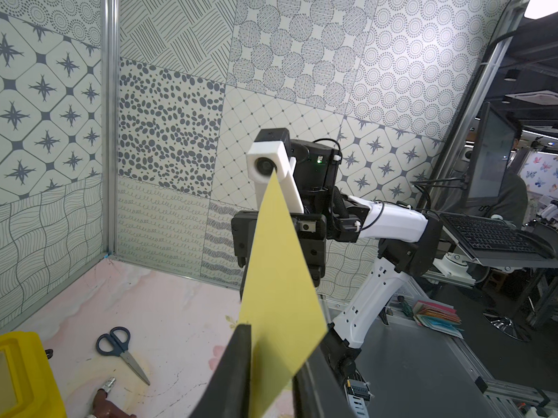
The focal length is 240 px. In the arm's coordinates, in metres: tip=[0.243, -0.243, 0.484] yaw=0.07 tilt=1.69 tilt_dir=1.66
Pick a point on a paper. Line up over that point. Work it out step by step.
Paper: pixel (281, 309)
Going straight down, the gripper lands at: (271, 336)
Offset right in the image ≈ 0.001 m
Offset up in the image ≈ -0.005 m (measured in the arm's xy plane; from this camera angle, the point appears above the landing spot)
Image right, in the arm's axes = (cos(yaw), sin(yaw)) = (cos(0.07), sin(0.07)) = (0.998, 0.070)
Image up, in the arm's axes = (-sin(yaw), cos(yaw)) = (-0.070, 0.998)
Move = offset right × image right + offset up × image up = 0.001 × (0.998, 0.070) + (-0.005) × (-0.070, 0.998) = (0.001, -0.005) m
Goal = tip + move = (0.243, -0.243) + (0.001, -0.005) = (0.244, -0.248) m
Length of the move = √(0.001² + (-0.005)²) = 0.005 m
Lined up before moving (within 0.02 m)? 0.005 < 0.02, so yes
